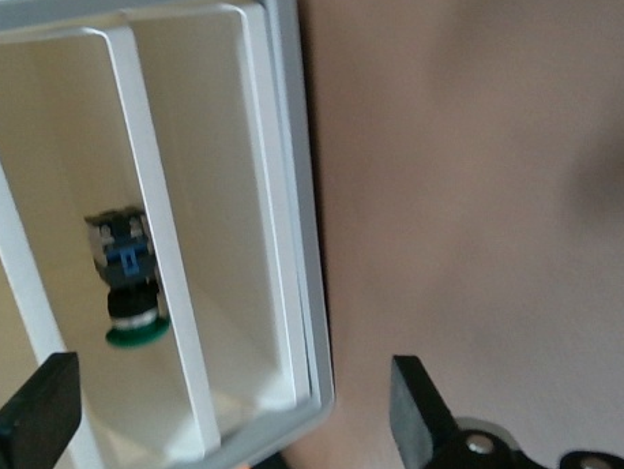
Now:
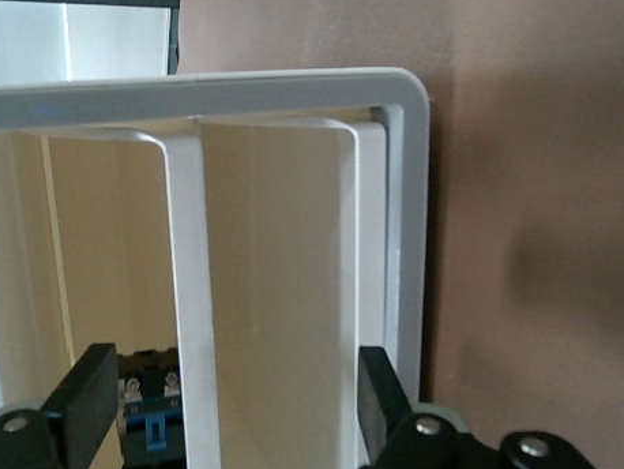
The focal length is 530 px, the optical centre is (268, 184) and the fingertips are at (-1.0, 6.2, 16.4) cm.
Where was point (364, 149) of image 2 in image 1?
[251, 25]
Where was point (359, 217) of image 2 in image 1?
[254, 81]
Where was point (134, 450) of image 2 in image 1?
[115, 277]
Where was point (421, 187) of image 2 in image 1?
[296, 50]
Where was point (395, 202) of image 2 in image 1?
[279, 67]
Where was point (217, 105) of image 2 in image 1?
[142, 0]
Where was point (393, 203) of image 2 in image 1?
[277, 68]
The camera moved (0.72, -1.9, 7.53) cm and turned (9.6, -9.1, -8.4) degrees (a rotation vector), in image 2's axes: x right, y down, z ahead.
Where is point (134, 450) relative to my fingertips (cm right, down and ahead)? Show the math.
Same point in image 1: (115, 277)
Lens distortion: small
Without the rotation = (115, 277) rotated by (-9.6, 9.1, 8.4) degrees = (180, 349)
Shift in y = 349 - 450 = -101 px
Pixels from centre = 349 - 184 = 165 px
Depth = (focal length * move down - pixels from centre * move ahead) / shift = (530 * (-1.9) - 165 * 7.53) / (-101) = (-1007 - 1242.45) / (-101) = -2249.45 / (-101) = 22.3 cm
Right of the camera = (x - centre x) * depth / focal length = (134 - 268) * 22.3 / 530 = -5.6 cm
Down from the camera = (y - centre y) * depth / focal length = (450 - 184) * 22.3 / 530 = 11.2 cm
From the fingertips = (right, down, depth) - fingertips = (-5.6, 11.2, 22.3) - (-1.0, 6.2, 16.4) = (-4.6, 5.0, 5.9) cm
Is that point where the fingertips would close? no
